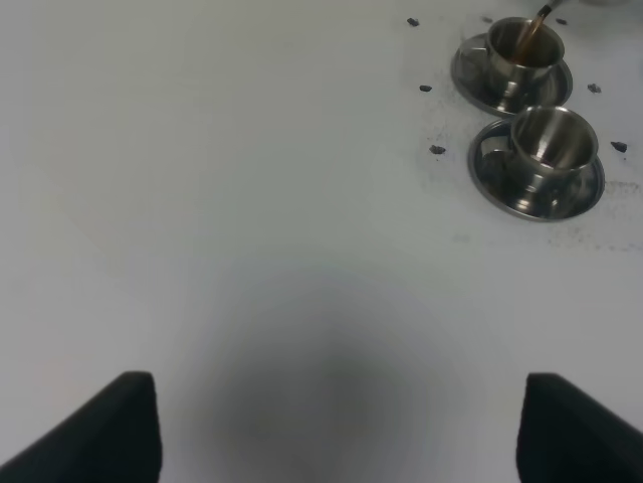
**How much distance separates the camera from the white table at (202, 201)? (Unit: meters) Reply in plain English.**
The camera sees the white table at (202, 201) at a depth of 0.403 meters.

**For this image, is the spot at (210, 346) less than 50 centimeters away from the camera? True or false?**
True

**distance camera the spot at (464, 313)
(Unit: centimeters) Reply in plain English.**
The spot at (464, 313) sits 37.2 centimeters from the camera.

